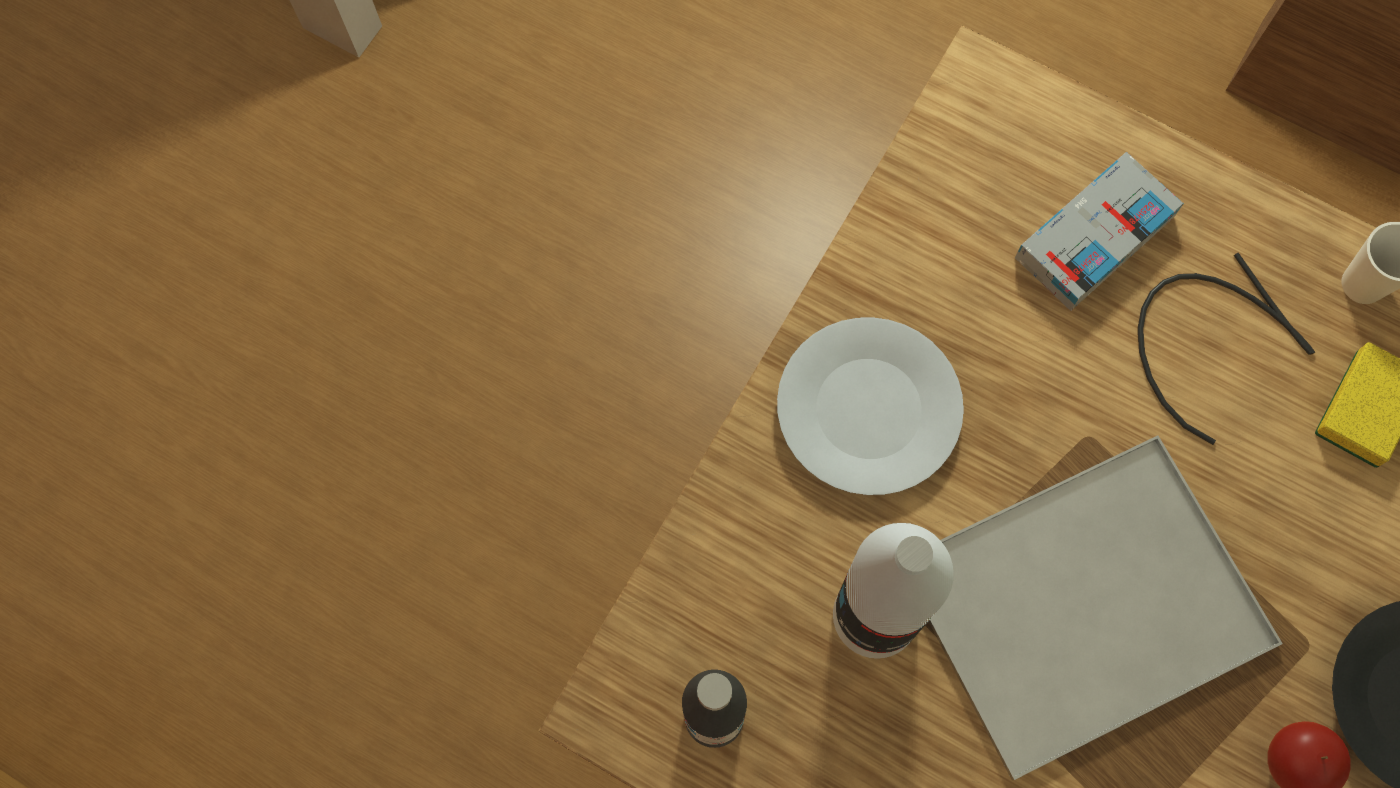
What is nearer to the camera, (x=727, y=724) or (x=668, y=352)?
(x=727, y=724)

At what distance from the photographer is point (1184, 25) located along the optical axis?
2812 millimetres

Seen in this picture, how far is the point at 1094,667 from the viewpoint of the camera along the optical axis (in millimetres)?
1502

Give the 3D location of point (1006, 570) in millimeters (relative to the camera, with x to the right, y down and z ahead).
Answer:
(317, 182, 1533)

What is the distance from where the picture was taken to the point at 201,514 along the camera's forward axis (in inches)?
99.86

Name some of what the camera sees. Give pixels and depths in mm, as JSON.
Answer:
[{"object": "tray", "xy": [1093, 607], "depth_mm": 1521}, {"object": "plate", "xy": [870, 406], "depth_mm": 1588}]

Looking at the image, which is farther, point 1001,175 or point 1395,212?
point 1395,212

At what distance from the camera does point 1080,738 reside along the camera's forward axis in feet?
4.857

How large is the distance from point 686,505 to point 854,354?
0.246m

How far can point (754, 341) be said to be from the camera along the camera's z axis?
2.625 m

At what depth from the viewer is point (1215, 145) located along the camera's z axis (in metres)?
2.735

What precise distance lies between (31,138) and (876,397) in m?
1.910

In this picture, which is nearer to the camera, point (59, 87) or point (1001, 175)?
point (1001, 175)

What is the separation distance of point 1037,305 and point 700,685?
61.7 centimetres

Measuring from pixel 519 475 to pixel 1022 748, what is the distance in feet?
4.151

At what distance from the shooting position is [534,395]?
8.521 feet

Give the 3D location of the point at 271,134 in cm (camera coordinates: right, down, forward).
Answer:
(-79.7, -48.3, 275.7)

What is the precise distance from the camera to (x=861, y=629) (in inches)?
54.80
